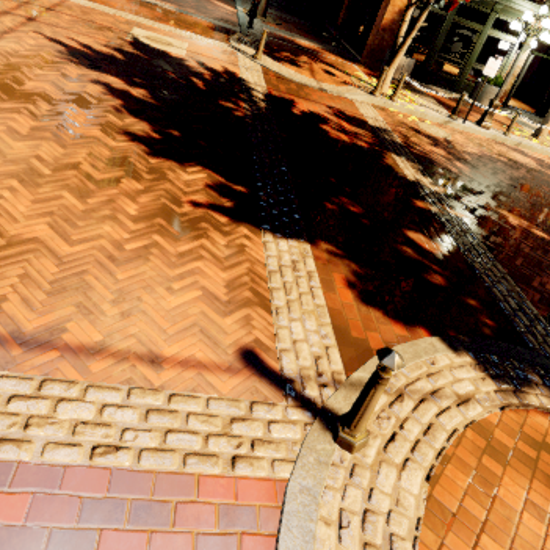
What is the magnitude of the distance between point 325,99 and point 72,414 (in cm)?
1037

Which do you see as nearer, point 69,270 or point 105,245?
point 69,270

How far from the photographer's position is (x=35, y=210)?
505 centimetres

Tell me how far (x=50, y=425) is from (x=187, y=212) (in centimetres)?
302

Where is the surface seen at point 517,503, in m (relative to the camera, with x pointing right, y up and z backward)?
(1.85, -1.70, -4.00)

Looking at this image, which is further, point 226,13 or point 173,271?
point 226,13

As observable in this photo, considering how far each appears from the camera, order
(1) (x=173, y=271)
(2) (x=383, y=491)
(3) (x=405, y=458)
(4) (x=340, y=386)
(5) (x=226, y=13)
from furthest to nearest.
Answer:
(5) (x=226, y=13)
(1) (x=173, y=271)
(4) (x=340, y=386)
(3) (x=405, y=458)
(2) (x=383, y=491)

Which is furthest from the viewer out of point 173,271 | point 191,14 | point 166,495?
point 191,14

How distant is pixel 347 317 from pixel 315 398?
1205 millimetres

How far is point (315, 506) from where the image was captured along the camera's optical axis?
3458 mm

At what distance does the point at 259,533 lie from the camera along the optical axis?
10.7 ft

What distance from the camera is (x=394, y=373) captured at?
4.70m

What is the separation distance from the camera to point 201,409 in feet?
12.5

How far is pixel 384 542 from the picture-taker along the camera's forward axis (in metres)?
3.42

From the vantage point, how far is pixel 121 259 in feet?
16.0

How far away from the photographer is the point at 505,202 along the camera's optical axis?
32.3 ft

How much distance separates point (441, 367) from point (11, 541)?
3.67 m

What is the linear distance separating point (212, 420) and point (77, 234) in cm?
237

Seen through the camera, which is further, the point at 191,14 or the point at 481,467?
the point at 191,14

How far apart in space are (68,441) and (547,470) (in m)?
3.74

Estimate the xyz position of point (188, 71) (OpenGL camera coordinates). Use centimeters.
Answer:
(-185, 444, -1041)

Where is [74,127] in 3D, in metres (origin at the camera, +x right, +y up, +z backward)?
(-2.70, 2.03, -6.71)

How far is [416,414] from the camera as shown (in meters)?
4.38
